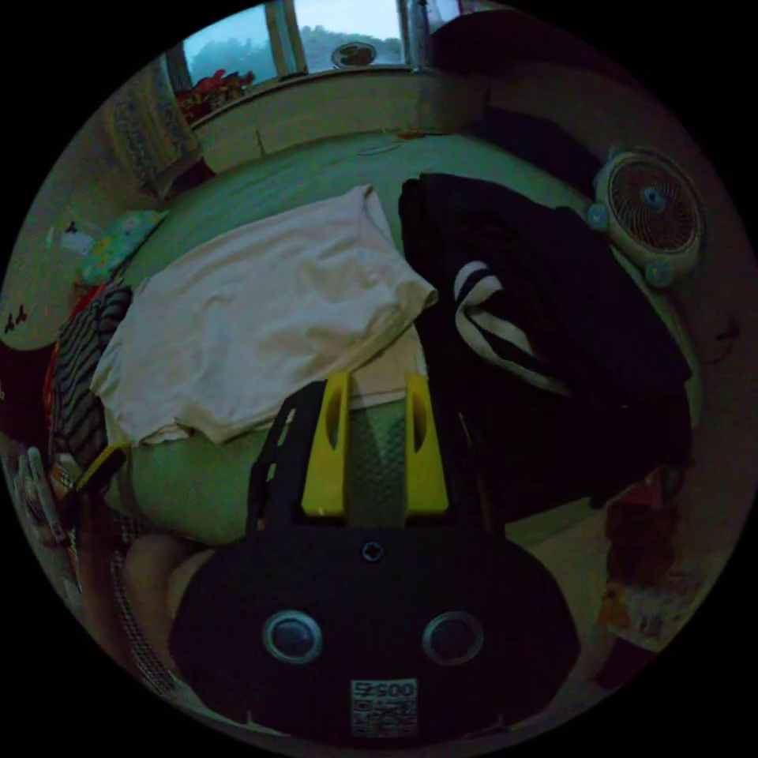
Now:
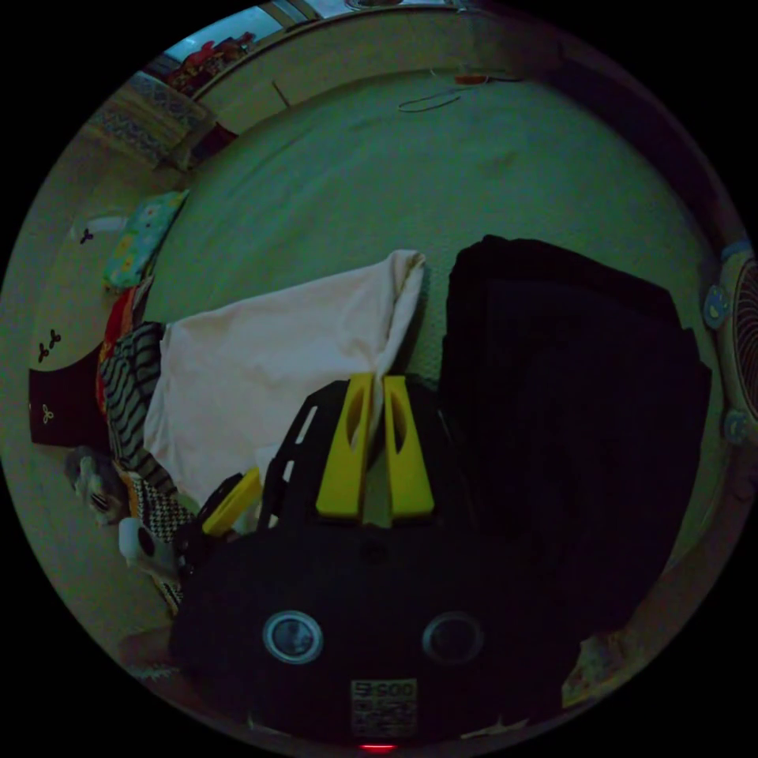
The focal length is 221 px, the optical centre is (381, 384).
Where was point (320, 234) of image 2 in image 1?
[305, 204]
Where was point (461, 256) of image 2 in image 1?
[404, 185]
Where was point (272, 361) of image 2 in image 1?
[262, 259]
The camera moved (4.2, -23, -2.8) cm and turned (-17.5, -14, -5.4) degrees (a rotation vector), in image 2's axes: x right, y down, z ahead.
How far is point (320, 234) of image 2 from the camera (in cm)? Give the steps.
In image 1: (305, 204)
Lens distortion: too large to triangulate
Depth ≈ 25.2 cm
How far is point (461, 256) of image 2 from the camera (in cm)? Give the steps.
In image 1: (404, 185)
Lens distortion: too large to triangulate
Depth ≈ 15.3 cm
